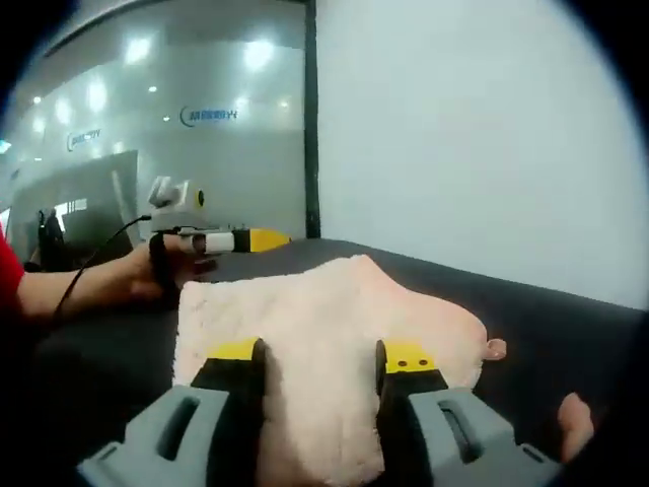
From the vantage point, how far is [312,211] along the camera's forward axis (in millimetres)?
918

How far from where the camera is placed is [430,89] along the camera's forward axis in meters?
0.347

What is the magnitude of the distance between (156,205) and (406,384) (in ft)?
1.002

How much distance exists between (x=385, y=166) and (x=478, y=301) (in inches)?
16.95

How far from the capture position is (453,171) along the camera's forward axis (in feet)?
1.158

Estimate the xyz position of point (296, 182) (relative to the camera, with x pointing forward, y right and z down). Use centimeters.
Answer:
(91.4, -11.8, -26.8)

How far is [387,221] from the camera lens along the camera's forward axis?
1.826 ft

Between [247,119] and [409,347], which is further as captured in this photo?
[247,119]

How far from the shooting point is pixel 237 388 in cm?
6.1

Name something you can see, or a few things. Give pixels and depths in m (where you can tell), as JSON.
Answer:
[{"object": "fluffy cream-pink towel", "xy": [325, 315]}, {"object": "black table", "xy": [548, 304]}, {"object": "dark post", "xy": [312, 112], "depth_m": 0.839}, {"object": "glass partition", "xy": [152, 132]}]

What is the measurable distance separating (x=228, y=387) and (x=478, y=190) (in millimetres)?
432

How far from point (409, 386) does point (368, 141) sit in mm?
636

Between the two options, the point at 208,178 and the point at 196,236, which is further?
the point at 208,178

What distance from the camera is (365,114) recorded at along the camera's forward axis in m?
0.569

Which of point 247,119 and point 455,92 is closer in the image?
point 455,92

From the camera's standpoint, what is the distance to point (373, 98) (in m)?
0.522

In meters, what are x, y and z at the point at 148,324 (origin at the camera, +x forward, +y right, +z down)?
(0.171, -0.200, 0.093)

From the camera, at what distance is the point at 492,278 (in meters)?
0.273
